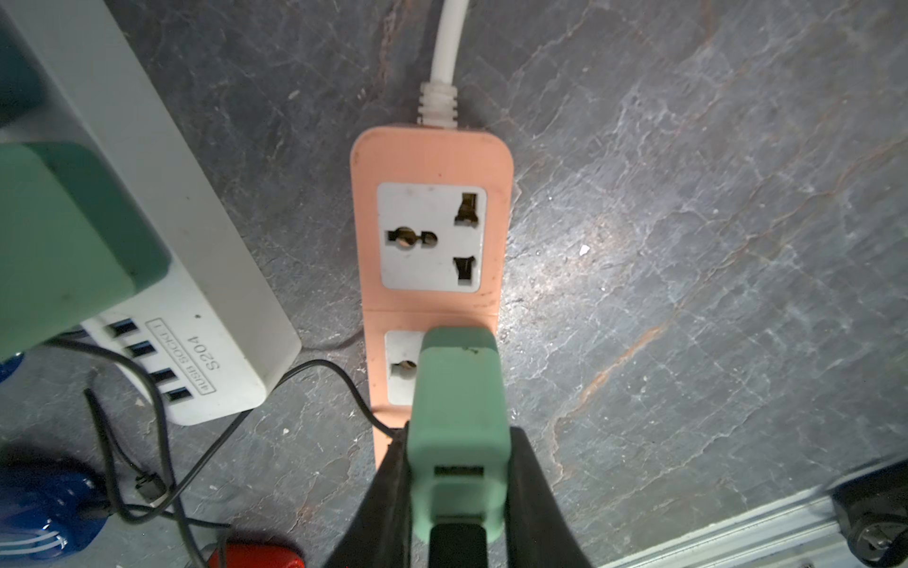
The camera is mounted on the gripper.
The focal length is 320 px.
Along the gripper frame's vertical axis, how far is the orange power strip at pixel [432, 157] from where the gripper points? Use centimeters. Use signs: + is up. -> 7.5
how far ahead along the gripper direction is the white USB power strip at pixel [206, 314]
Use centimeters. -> 3.0
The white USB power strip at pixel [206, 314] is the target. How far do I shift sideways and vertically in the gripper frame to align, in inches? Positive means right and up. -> (-3.4, 1.1)
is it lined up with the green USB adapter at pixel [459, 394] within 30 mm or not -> yes
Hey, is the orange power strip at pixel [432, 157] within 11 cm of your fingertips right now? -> yes
